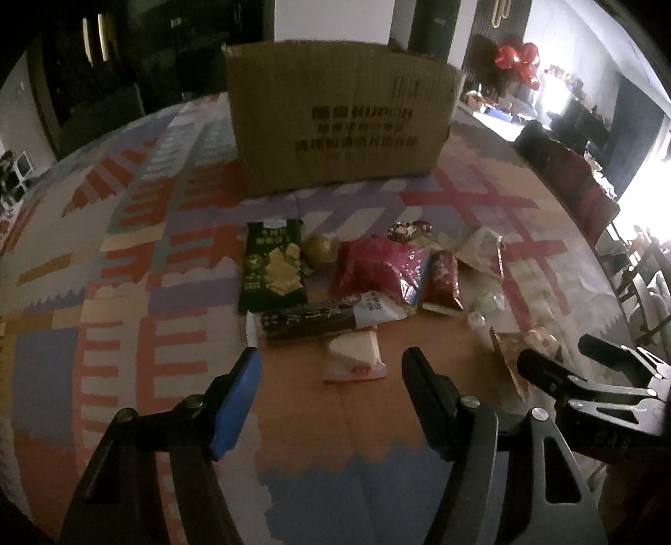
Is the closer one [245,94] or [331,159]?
[245,94]

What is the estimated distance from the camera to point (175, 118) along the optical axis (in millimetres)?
400

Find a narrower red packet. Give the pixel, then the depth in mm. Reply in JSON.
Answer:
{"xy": [443, 281], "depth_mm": 194}

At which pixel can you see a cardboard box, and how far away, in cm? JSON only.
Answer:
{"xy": [340, 122], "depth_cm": 20.2}

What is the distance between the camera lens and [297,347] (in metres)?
0.178

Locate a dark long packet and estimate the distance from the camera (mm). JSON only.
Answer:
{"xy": [310, 321], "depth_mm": 172}

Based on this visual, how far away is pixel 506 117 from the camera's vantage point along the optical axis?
164.9cm

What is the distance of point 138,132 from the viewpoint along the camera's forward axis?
1.256ft

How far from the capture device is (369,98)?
186mm

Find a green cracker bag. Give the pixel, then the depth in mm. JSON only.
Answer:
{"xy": [275, 266], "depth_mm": 200}

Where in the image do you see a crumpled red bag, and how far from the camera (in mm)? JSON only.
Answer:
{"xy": [373, 268], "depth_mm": 179}

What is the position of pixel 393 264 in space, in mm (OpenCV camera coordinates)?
(42, -14, 177)

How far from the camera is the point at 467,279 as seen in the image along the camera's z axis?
0.219 metres

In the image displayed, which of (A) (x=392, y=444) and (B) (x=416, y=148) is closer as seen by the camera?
(A) (x=392, y=444)

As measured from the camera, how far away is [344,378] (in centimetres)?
16.0

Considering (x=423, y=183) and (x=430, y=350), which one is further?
(x=423, y=183)

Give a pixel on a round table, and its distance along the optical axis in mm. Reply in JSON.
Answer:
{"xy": [126, 260], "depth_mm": 205}

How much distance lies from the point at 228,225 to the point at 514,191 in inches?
16.27

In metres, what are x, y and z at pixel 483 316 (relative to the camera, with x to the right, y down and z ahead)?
(0.134, 0.028, 0.199)

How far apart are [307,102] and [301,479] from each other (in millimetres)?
281

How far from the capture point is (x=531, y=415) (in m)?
0.057

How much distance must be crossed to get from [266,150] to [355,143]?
3.46 inches

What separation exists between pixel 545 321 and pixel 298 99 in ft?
1.041
